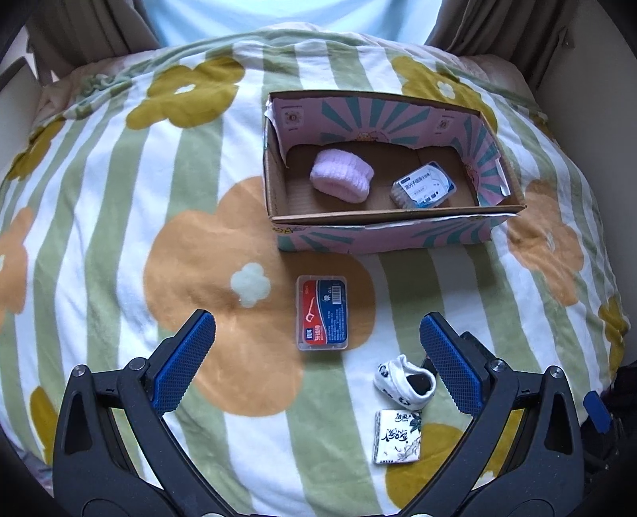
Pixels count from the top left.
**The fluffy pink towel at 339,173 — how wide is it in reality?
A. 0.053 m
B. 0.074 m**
B

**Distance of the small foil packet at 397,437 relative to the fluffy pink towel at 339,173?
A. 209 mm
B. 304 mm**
B

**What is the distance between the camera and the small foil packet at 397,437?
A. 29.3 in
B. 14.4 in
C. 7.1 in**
C

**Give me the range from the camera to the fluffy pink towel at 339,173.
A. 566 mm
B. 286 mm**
B

